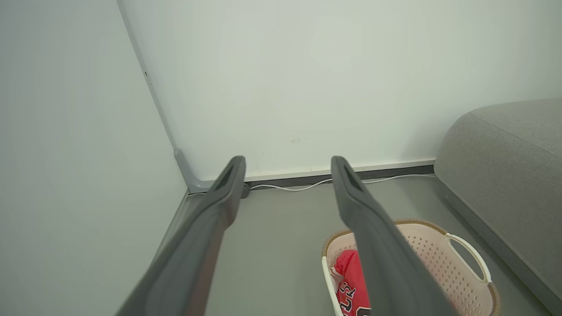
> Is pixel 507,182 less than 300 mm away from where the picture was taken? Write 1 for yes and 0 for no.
0
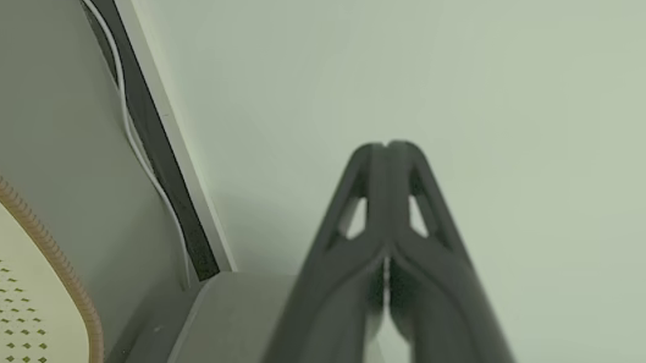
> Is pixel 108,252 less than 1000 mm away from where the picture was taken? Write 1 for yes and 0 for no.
1
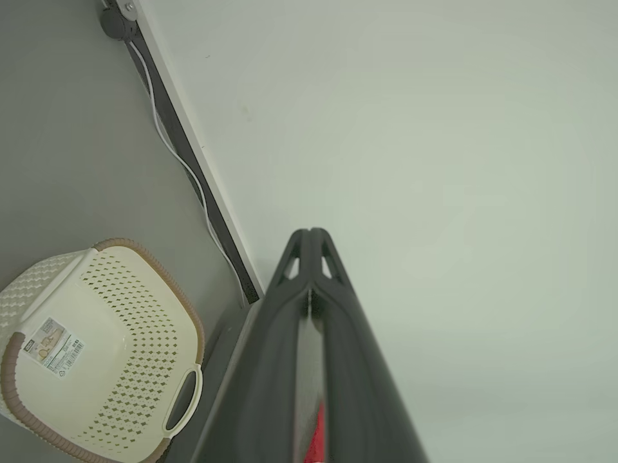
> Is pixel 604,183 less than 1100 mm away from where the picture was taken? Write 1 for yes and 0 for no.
1
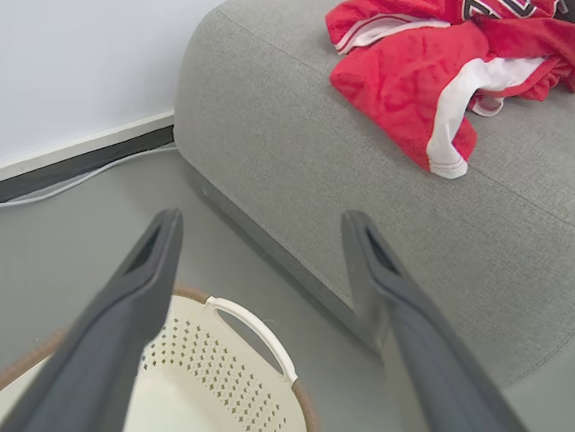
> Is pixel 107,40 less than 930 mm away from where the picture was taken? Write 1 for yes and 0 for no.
1
